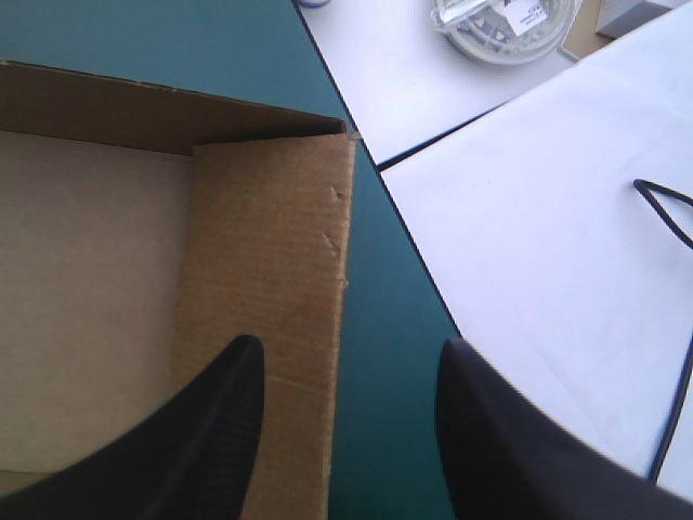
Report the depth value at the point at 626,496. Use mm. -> Approx. 65 millimeters
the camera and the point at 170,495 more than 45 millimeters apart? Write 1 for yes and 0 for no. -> 1
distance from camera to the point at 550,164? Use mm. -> Approx. 422 millimeters
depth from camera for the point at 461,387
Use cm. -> Approx. 10.0 centimeters
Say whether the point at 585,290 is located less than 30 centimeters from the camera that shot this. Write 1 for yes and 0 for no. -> 0
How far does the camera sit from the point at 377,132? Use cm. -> Approx. 43.5 centimeters
